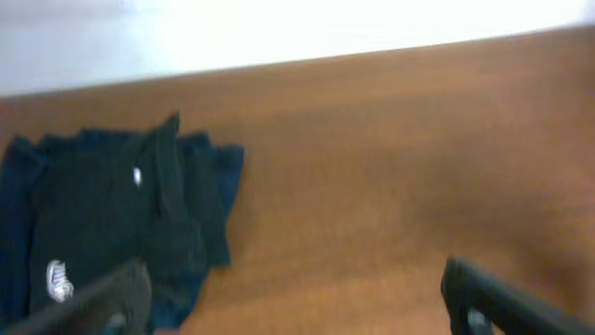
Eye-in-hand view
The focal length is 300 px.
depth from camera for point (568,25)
0.647 m
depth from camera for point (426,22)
0.577 m
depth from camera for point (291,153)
0.446 m
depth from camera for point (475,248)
0.356 m
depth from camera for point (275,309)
0.317 m
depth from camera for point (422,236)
0.366 m
